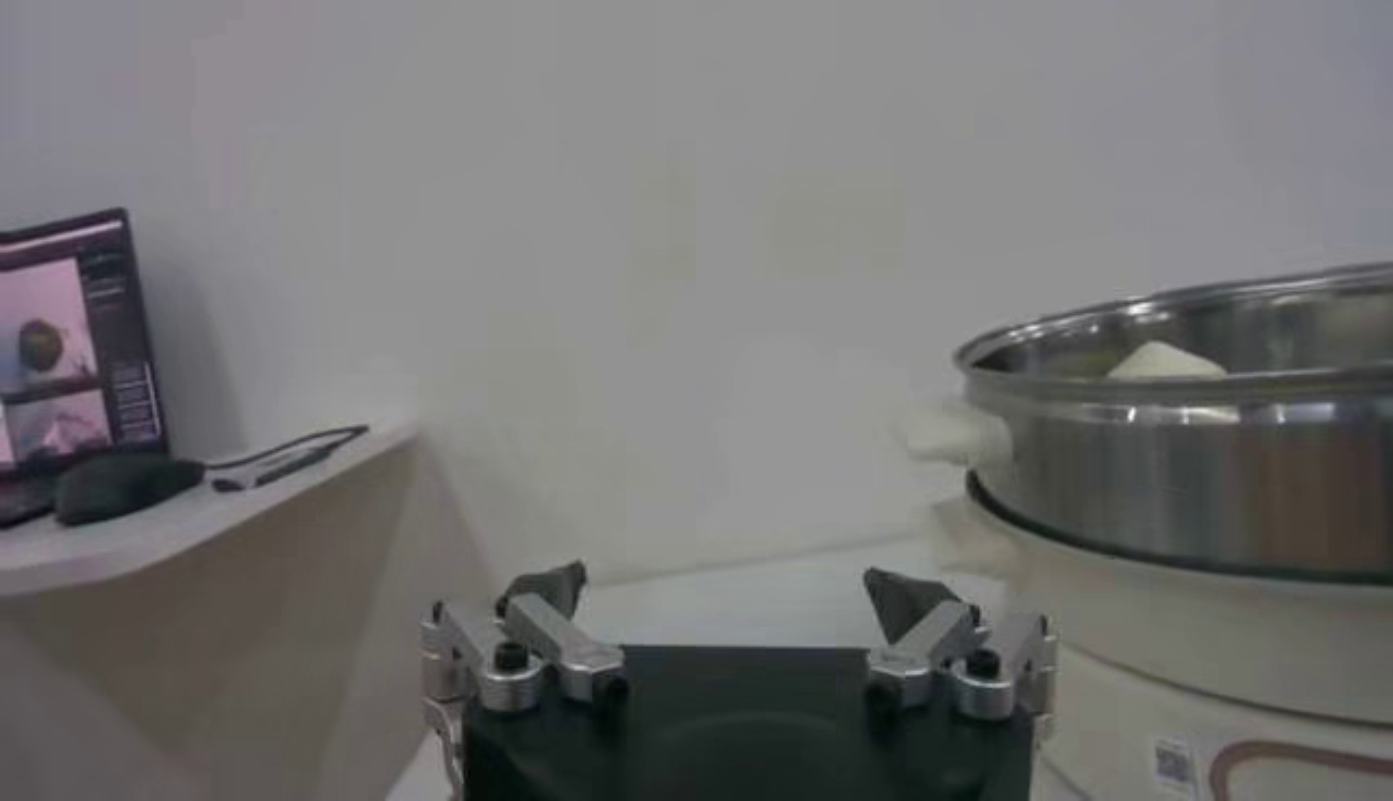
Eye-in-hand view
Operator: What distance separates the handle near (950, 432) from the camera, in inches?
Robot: 13.1 inches
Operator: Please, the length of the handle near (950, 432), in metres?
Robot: 0.054 metres
